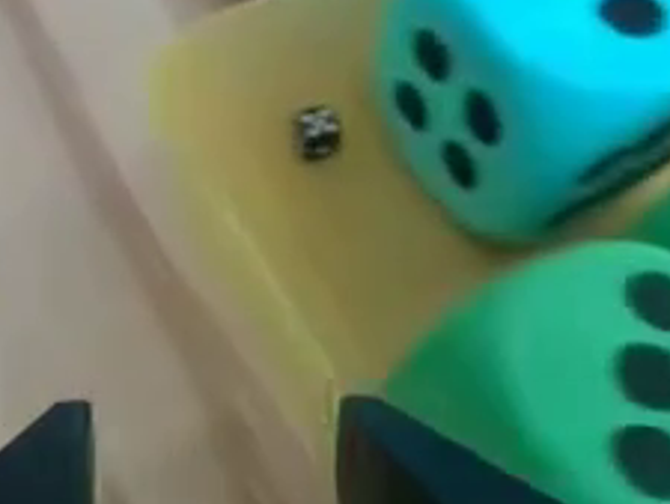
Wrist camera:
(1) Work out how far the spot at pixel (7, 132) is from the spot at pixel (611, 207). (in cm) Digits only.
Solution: 20.8
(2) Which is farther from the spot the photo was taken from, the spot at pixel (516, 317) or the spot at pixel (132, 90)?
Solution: spot at pixel (132, 90)
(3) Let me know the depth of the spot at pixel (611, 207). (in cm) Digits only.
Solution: 34.6
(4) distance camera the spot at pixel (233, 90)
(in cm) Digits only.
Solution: 31.2
